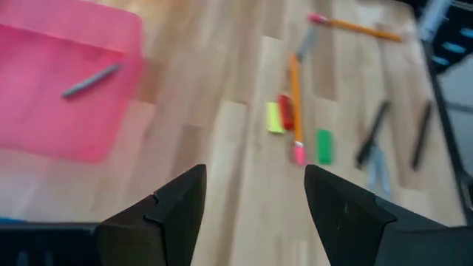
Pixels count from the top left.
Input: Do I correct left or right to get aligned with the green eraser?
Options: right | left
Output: right
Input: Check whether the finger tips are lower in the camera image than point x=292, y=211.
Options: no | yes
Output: no
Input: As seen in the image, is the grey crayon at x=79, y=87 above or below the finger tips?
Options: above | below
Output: above
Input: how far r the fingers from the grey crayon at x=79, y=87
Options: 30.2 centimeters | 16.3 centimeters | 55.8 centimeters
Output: 30.2 centimeters
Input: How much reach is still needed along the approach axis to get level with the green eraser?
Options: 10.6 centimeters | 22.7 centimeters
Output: 22.7 centimeters
